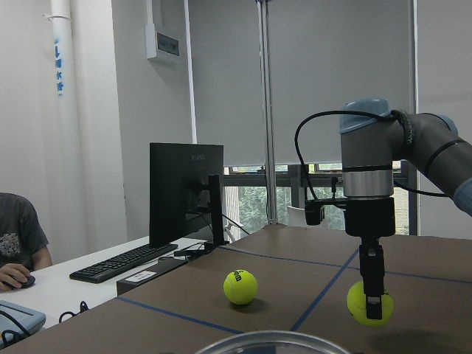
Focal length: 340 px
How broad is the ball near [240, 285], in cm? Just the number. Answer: 6.8
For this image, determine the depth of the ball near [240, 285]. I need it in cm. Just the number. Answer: 66.9
